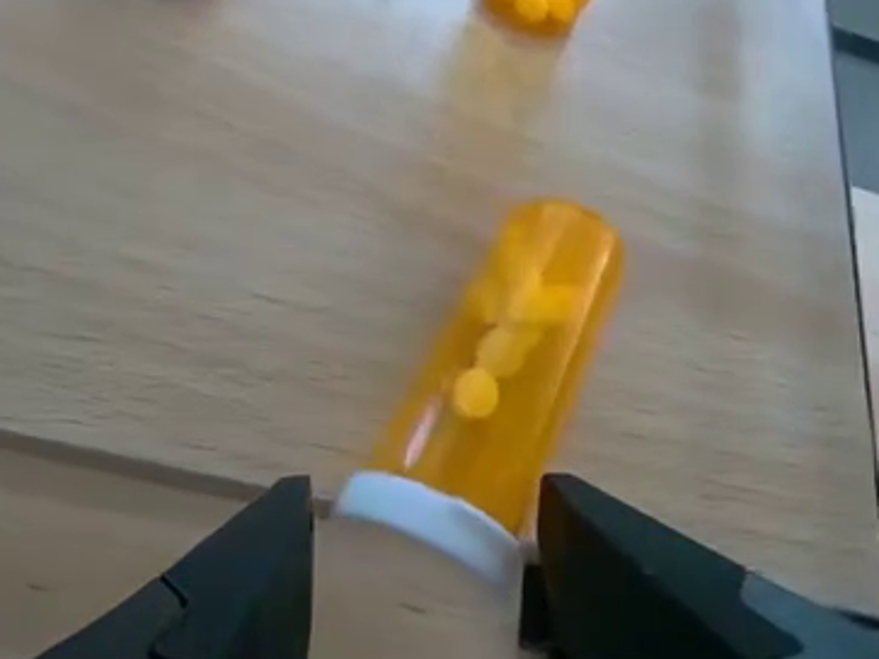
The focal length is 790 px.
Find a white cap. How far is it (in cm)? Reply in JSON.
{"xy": [383, 500], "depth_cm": 11.6}
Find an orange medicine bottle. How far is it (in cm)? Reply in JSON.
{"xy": [441, 488], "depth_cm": 11.9}
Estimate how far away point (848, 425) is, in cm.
14.8
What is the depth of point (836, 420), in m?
0.148
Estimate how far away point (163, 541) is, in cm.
26.0
